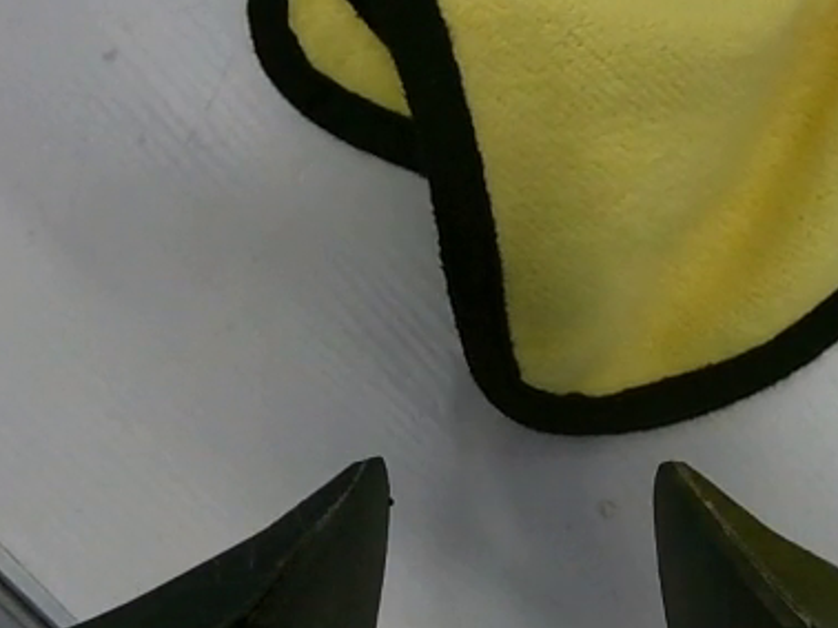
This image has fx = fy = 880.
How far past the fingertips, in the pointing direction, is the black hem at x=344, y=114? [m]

0.076

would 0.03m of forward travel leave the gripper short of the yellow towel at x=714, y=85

yes

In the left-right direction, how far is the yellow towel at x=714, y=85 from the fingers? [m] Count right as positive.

0.034

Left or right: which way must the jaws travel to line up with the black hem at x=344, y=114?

left

